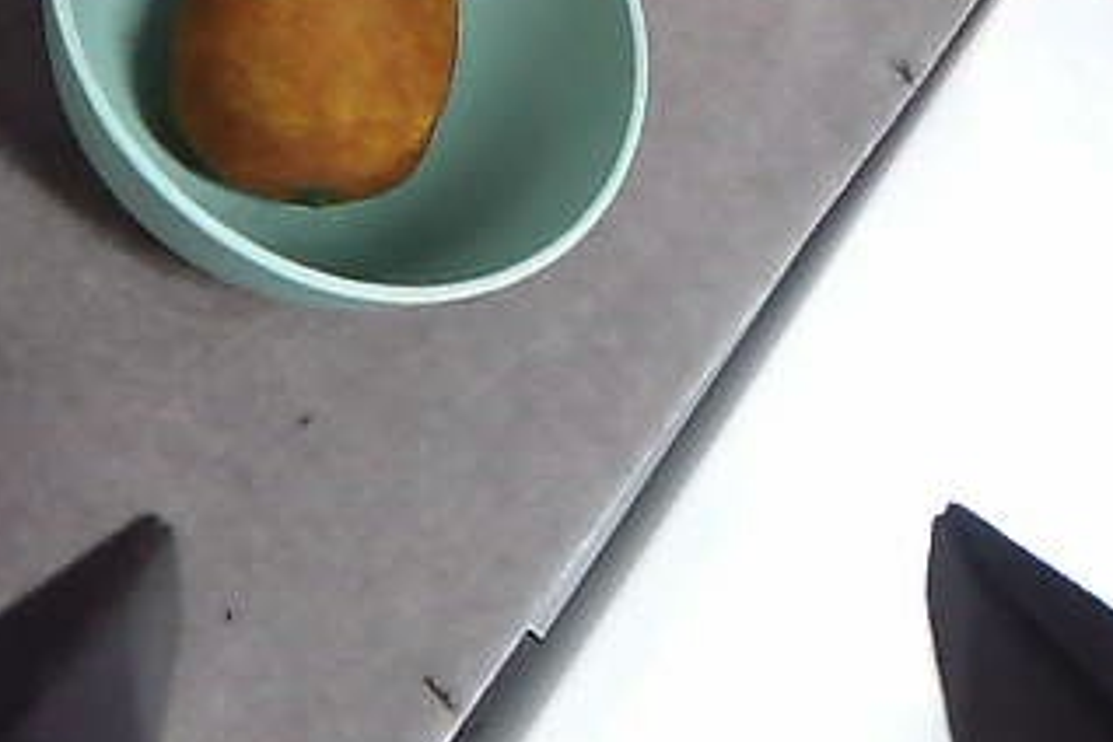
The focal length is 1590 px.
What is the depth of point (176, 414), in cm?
30.9
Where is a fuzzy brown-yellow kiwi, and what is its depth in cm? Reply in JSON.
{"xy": [316, 29], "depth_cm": 30.5}
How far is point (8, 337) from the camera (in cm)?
29.8
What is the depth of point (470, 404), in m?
0.342
